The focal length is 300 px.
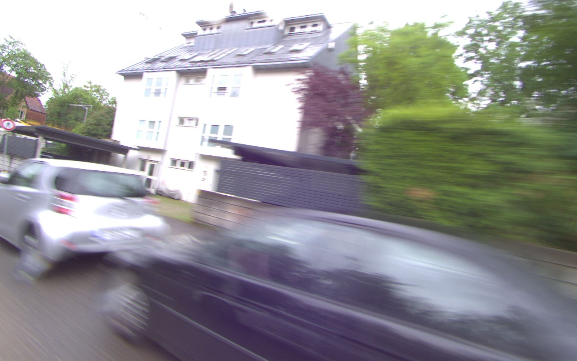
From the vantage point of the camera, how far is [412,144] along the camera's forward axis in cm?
571

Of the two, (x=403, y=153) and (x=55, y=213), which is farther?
(x=403, y=153)

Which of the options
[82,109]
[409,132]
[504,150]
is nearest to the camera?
[504,150]

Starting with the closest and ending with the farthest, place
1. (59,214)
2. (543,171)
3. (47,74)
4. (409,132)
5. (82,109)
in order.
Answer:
(59,214) < (543,171) < (409,132) < (47,74) < (82,109)

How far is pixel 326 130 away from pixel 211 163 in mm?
7830

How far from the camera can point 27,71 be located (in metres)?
45.5

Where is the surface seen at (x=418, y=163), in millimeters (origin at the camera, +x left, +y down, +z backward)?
(-2458, -306, -5638)

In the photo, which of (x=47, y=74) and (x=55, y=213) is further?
(x=47, y=74)

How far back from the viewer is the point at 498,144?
5.05 m

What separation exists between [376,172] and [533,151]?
8.25ft

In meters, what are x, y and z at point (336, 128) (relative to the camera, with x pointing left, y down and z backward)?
(-2.33, -2.43, -14.59)

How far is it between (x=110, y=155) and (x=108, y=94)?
48140mm

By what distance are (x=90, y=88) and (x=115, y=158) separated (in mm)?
46183

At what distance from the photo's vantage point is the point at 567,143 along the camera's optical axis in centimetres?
585

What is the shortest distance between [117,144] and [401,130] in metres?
22.7

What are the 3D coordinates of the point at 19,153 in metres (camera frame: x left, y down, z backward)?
(15.41, -1.50, -17.19)

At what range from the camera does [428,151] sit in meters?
5.55

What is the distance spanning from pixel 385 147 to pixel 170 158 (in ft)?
56.6

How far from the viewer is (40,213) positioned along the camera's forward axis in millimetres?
3710

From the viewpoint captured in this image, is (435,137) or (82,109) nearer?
(435,137)

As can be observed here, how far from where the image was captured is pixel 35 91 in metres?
45.6

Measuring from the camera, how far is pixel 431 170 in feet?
18.2

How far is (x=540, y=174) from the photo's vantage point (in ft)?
18.4
